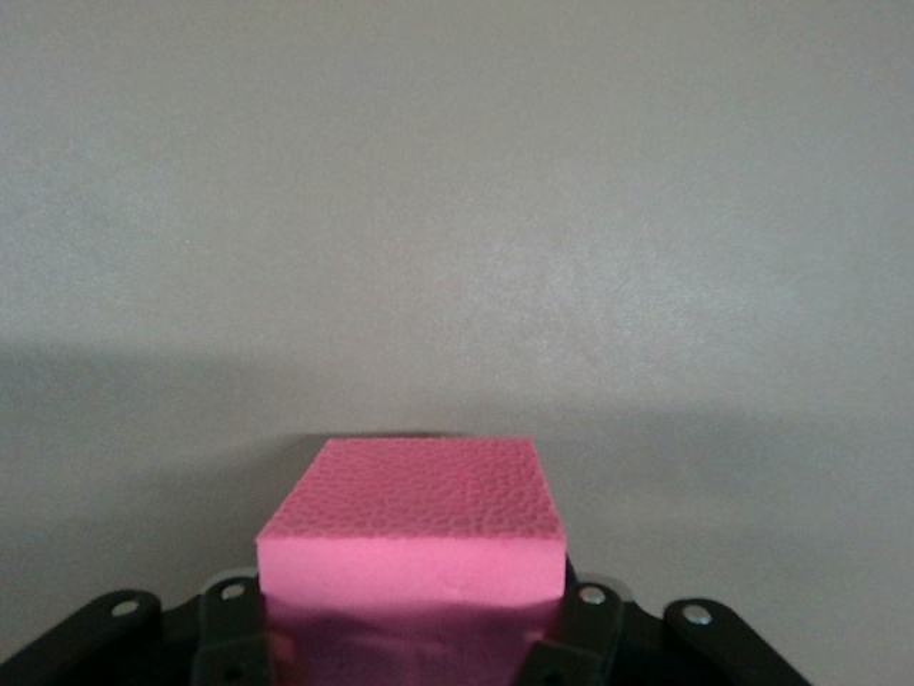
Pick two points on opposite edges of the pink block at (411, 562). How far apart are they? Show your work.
Physical span ~ 6.1 cm
Edges: (259, 562), (564, 562)
Apparent span = 564 - 259 = 305 px
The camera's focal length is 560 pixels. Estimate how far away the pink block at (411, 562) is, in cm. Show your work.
Depth = focal length * physical span / apparent span = 560 * 6.1 / 305 = 11.2 cm
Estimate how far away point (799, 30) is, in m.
0.215
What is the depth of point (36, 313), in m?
0.166
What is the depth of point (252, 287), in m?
0.178
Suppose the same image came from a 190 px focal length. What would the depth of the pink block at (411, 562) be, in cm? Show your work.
Depth = focal length * physical span / apparent span = 190 * 6.1 / 305 = 3.8 cm
